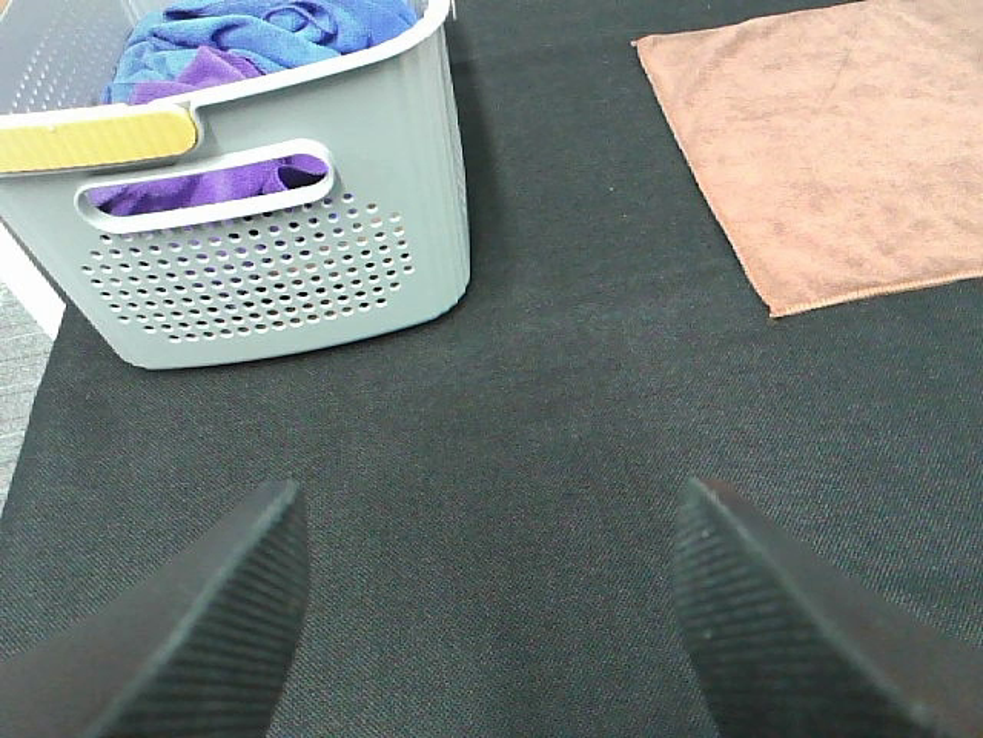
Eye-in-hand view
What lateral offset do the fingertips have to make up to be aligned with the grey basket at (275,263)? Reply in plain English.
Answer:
From here, 11.0cm left.
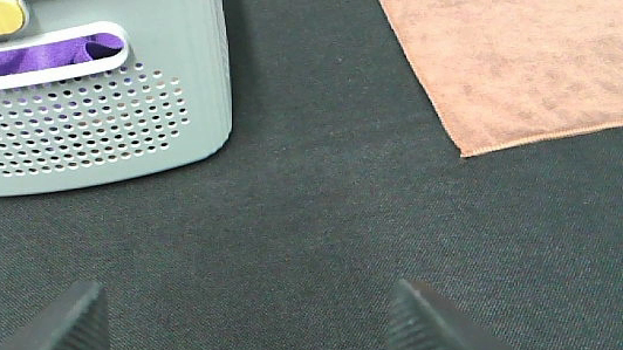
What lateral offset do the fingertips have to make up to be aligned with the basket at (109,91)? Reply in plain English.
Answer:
From here, 8.9cm left.
